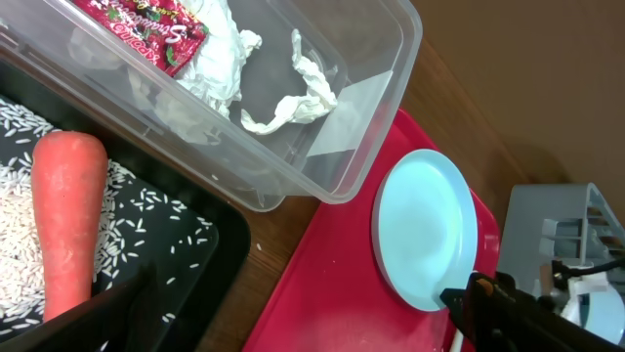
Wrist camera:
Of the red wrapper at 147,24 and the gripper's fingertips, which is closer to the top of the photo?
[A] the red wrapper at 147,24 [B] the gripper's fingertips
[A] the red wrapper at 147,24
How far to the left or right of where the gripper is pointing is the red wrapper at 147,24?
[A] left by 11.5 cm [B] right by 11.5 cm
[A] left by 11.5 cm
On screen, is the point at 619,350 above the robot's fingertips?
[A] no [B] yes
[A] no
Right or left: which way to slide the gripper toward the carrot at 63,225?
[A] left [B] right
[A] left
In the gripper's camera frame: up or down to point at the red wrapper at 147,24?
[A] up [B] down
[A] up
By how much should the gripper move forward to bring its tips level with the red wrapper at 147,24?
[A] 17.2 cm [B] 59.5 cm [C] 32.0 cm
[A] 17.2 cm
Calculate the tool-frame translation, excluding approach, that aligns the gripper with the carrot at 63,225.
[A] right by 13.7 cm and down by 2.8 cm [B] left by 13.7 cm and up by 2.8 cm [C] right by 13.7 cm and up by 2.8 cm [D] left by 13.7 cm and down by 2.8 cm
[D] left by 13.7 cm and down by 2.8 cm
